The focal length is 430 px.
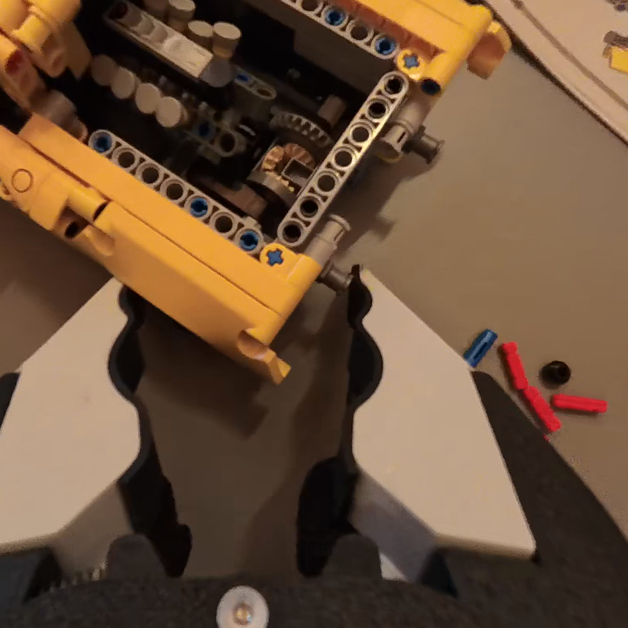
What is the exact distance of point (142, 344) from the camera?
0.146 m

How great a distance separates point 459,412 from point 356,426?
20 mm

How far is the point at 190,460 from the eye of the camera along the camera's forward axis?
14.4 centimetres

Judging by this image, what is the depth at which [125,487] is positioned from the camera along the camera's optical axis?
6.5cm

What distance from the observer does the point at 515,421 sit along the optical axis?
85mm

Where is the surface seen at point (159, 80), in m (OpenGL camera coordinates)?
(-0.046, 0.068, -0.121)

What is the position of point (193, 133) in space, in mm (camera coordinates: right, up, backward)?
(-36, 52, -122)

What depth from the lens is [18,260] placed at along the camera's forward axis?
0.475ft

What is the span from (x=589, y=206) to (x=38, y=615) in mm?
190

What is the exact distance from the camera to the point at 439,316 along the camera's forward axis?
0.159 metres

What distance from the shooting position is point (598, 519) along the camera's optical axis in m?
0.070

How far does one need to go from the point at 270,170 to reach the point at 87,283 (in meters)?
0.078

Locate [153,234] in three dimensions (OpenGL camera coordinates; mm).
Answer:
(-41, 20, -105)

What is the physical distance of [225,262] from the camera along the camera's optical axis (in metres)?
0.106

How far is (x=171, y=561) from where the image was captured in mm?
138
